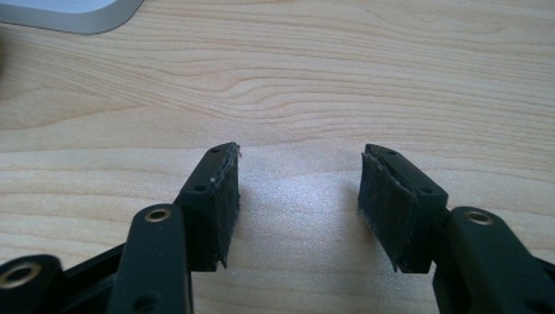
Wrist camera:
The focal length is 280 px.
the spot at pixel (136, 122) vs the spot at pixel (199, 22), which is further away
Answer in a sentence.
The spot at pixel (199, 22) is further.
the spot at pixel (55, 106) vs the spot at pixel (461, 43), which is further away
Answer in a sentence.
The spot at pixel (461, 43) is further.
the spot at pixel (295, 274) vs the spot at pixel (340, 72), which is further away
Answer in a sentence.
The spot at pixel (340, 72) is further.
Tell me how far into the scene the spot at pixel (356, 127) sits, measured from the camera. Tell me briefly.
Estimated at 12.4 cm.
